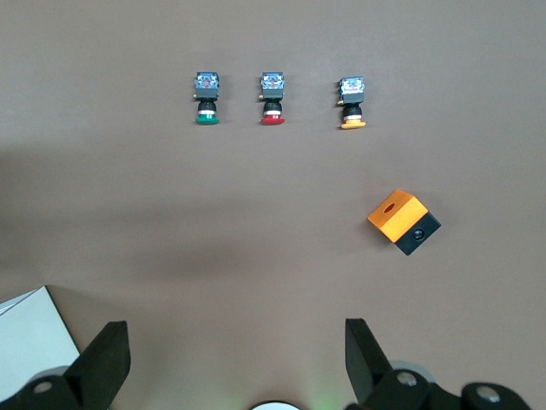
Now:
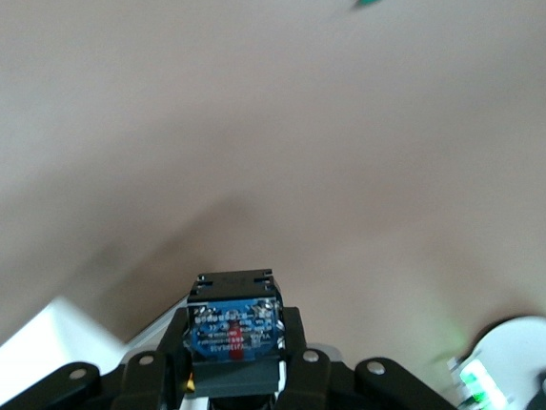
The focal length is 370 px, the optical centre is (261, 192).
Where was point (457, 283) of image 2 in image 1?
[237, 355]
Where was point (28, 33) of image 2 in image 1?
out of view
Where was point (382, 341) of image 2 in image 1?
[168, 391]
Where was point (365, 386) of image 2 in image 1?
on the gripper
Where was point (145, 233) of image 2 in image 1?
[2, 233]
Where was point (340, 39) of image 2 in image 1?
[181, 141]
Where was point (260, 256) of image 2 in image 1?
[86, 281]
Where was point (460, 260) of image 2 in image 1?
[242, 335]
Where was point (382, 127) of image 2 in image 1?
[198, 210]
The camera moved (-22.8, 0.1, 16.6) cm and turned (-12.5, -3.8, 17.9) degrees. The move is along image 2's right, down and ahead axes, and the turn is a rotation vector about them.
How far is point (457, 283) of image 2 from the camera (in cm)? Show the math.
Same point in image 1: (237, 355)
Lens distortion: small
Without the rotation = (237, 355) rotated by (12.5, 3.8, -17.9) degrees = (298, 263)
Parallax in x = 298 − 457 = -159 px
Pixels from centre = 298 − 261 = 37 px
Depth = (focal length × move right − pixels from centre × move ahead) ÷ parallax = (370 × (-22.8) − 37 × 16.6) ÷ (-159) = (-8436 − 614.2) ÷ (-159) = -9050.2 ÷ (-159) = 56.9 cm
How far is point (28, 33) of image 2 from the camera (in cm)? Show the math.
Same point in image 1: out of view, so can't triangulate
Depth by eye ≈ 42.6 cm
